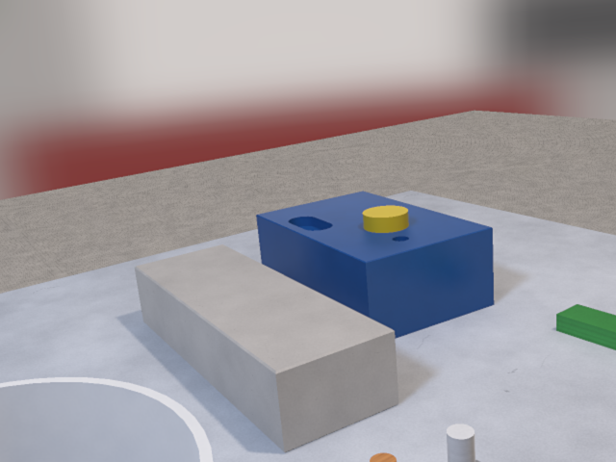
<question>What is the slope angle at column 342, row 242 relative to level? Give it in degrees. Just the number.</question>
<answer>0</answer>
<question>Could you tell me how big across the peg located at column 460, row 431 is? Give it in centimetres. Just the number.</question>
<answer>0.7</answer>
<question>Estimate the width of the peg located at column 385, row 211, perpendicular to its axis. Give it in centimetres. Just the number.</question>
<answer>2.7</answer>
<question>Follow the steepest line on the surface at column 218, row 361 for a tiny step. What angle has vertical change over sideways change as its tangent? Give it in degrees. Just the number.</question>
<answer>90</answer>
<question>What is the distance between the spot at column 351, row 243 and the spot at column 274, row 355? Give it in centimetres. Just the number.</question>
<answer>11.8</answer>
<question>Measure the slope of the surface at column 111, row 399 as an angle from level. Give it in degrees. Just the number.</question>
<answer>90</answer>
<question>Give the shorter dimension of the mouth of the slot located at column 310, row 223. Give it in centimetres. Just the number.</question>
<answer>1.8</answer>
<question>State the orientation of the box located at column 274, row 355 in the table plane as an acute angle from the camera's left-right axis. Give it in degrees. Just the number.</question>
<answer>59</answer>
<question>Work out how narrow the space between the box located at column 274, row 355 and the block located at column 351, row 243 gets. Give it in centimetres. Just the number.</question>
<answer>2.6</answer>
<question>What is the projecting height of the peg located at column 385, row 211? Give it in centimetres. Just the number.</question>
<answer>0.9</answer>
